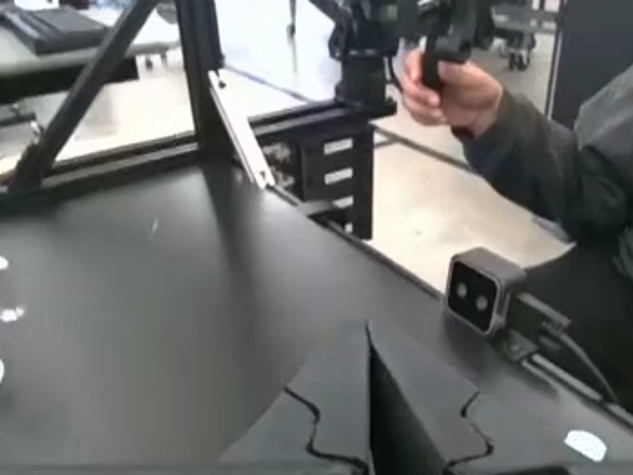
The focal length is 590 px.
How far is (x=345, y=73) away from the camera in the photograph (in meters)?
0.850

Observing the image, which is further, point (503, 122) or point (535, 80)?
point (535, 80)

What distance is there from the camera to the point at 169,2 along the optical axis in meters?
0.667

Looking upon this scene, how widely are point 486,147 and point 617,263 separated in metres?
0.258

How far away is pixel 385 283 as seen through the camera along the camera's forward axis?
1.503ft

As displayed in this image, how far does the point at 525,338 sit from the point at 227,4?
18.002 feet

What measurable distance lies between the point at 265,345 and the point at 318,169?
1.522 feet

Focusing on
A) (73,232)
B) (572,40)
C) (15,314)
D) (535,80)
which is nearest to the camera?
(15,314)

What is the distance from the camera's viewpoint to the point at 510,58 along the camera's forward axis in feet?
13.089

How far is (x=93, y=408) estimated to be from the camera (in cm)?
35.2

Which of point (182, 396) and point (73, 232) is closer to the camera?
point (182, 396)

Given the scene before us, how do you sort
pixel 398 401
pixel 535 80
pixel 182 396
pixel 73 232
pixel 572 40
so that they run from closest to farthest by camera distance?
pixel 398 401 < pixel 182 396 < pixel 73 232 < pixel 572 40 < pixel 535 80

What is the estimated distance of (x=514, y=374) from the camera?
14.21 inches

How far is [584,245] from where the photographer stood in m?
0.951

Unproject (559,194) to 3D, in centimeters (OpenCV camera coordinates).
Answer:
(37.3, -6.5, 90.4)

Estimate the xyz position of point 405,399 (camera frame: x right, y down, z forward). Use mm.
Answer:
(11, 20, 74)

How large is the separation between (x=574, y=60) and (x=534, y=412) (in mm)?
2340

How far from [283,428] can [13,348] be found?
407 millimetres

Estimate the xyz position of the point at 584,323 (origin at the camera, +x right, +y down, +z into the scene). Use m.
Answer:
(0.372, 0.120, 0.814)

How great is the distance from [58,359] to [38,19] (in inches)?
42.18

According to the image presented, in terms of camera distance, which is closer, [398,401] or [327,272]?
[398,401]

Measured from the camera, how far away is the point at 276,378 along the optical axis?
0.369 metres

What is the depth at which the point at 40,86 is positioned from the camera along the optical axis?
1.020 meters
